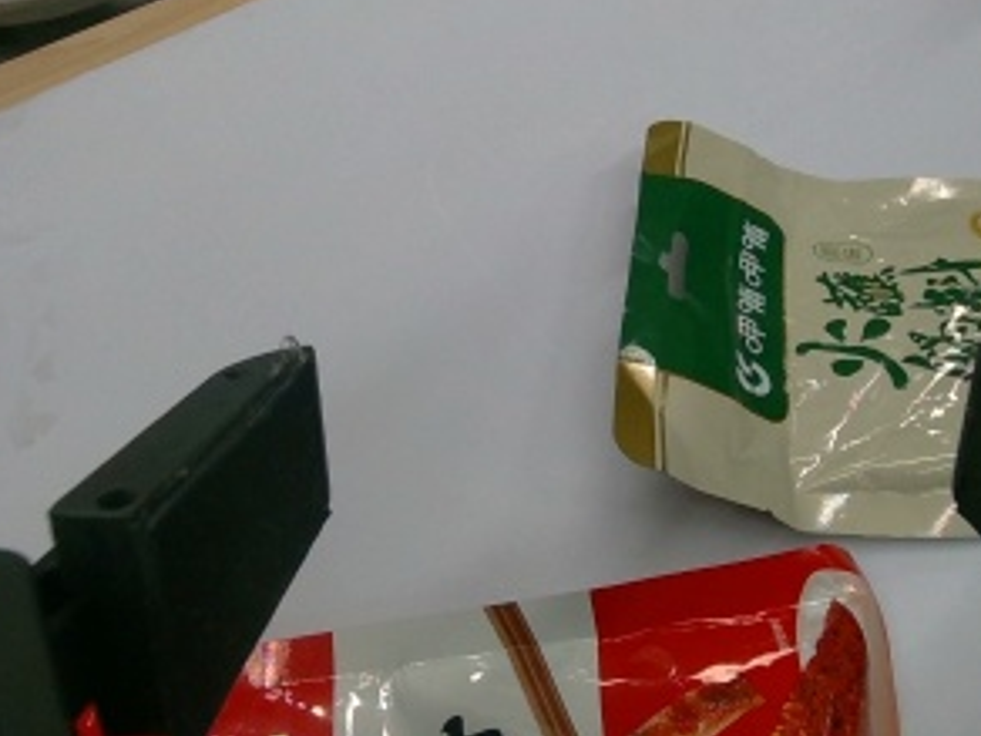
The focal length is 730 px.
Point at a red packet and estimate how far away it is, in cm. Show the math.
Location: (727, 650)
Opposite edges: (283, 641), (885, 641)
Apparent size = 885 - 283 = 602 px
Actual size ≈ 12.6 cm
Distance from the camera = focal length × actual size / apparent size = 730 × 12.6 / 602 = 15.3 cm
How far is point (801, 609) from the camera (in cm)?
14.5
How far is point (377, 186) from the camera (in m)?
0.26
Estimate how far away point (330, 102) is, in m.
0.30
